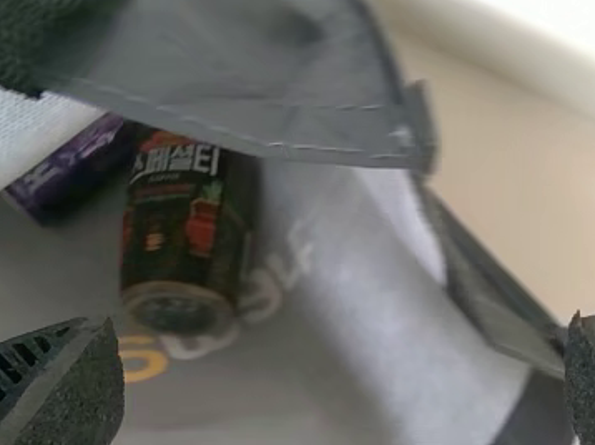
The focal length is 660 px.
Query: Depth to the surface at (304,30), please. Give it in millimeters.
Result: 170
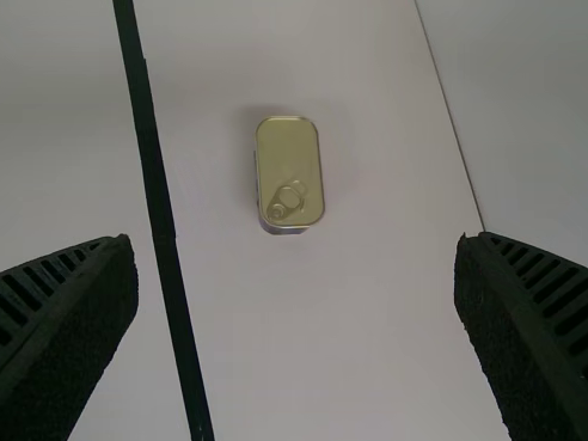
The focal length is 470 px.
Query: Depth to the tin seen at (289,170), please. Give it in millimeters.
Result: 408
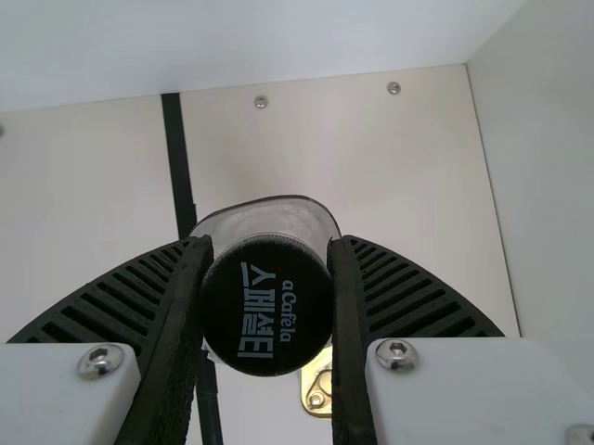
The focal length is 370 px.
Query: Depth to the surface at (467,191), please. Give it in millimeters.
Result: 376
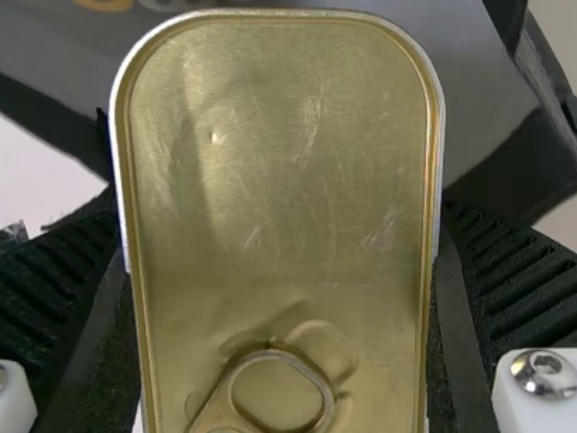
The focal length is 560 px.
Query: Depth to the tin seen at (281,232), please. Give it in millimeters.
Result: 97
